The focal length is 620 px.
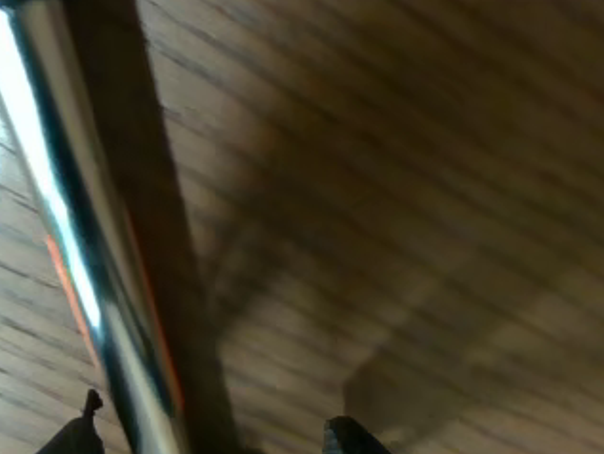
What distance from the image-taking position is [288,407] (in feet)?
0.33

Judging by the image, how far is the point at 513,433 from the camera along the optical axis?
104mm

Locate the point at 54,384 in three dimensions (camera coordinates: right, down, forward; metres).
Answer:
(-0.040, 0.026, 0.096)

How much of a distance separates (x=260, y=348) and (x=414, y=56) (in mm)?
47

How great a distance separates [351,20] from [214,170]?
2.3 centimetres

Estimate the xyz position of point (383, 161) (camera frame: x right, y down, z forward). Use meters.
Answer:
(0.009, -0.008, 0.075)

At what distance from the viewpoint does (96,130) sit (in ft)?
0.22

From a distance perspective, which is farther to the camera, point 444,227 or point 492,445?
point 492,445

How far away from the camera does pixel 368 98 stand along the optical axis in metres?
0.07

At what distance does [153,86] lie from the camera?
69mm

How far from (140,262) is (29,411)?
4.3 cm

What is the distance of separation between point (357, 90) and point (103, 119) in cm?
2.9

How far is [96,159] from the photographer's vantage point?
68mm

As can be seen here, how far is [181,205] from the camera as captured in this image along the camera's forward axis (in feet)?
0.25

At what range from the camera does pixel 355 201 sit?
0.256 feet

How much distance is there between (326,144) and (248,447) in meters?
0.06

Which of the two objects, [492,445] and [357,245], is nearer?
[357,245]

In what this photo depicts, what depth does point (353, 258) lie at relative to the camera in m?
0.08

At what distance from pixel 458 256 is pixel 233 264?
0.03 meters

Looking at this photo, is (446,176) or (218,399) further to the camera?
(218,399)

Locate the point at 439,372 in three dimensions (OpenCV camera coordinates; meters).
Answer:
(0.020, 0.022, 0.096)
